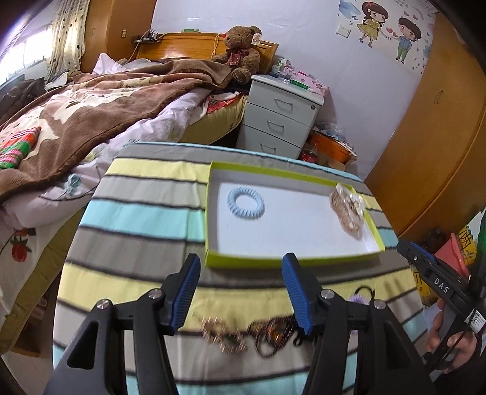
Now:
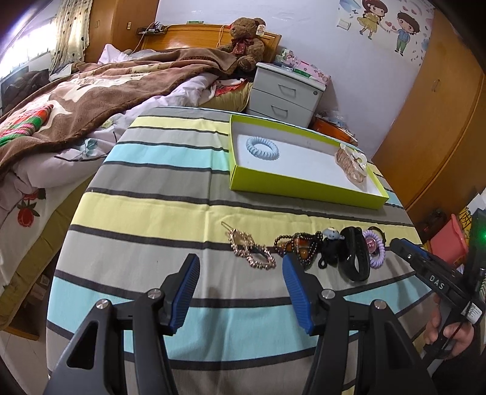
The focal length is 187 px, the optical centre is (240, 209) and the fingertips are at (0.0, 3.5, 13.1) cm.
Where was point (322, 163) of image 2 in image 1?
[314, 210]
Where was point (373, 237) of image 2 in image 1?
[360, 301]
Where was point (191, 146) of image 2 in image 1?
[166, 206]
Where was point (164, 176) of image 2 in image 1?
[137, 250]
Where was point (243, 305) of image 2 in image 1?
[216, 383]
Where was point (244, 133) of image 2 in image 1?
[227, 181]
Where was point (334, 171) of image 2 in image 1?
[327, 221]
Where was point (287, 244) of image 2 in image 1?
[261, 328]
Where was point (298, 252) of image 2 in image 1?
[271, 337]
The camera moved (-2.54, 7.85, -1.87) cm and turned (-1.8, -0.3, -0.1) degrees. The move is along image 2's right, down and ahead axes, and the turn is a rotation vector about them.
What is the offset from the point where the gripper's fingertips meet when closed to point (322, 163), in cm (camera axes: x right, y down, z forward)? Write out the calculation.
In image 1: (314, 210)
Lens distortion: too large to triangulate
Depth by eye ≈ 31.1 cm
Right of the camera ≈ 15.0 cm
Down from the camera ≈ -8.2 cm
From the fingertips = (right, down, depth) − fingertips = (15.0, -8.2, 31.1) − (0.0, 3.5, 13.1) = (15.0, -11.7, 18.0) cm
Between the fingers? no
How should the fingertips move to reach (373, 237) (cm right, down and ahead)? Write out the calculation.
In image 1: (360, 301)
Lens distortion: too large to triangulate
Depth by eye ≈ 21.3 cm
Right of the camera ≈ 18.8 cm
Down from the camera ≈ 4.0 cm
From the fingertips = (right, down, depth) − fingertips = (18.8, 4.0, 21.3) − (0.0, 3.5, 13.1) = (18.8, 0.5, 8.2) cm
Between the fingers? no
